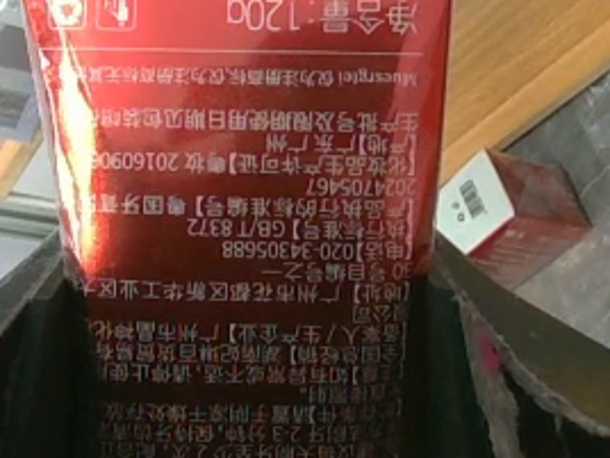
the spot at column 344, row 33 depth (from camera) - 10.6 centimeters
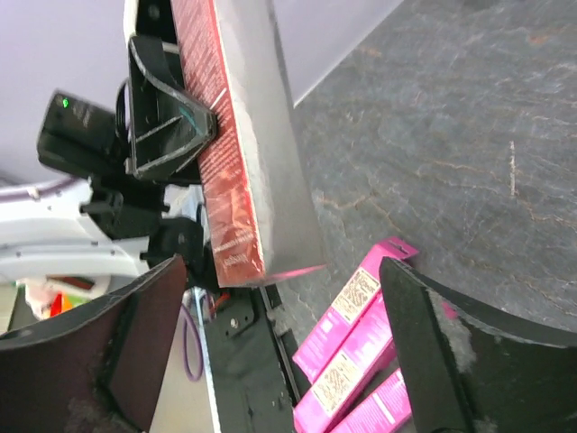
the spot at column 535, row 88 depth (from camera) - 37.8 centimeters
